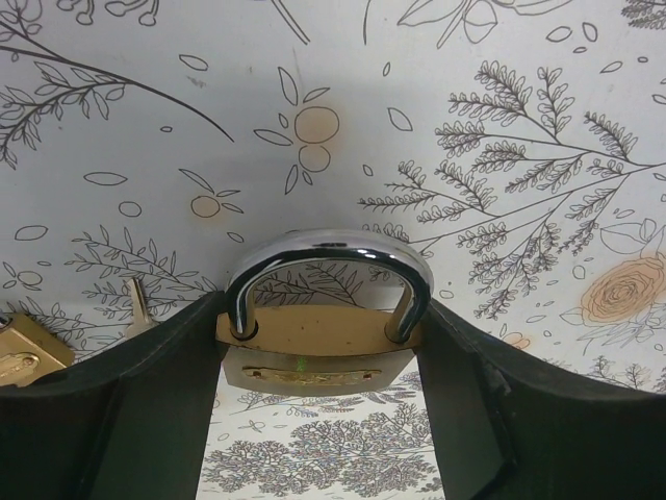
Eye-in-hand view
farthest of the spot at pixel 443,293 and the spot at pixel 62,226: the spot at pixel 443,293
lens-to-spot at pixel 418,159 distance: 13 cm
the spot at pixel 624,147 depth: 13 cm
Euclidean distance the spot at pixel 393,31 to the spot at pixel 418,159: 4 cm
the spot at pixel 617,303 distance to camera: 18 cm
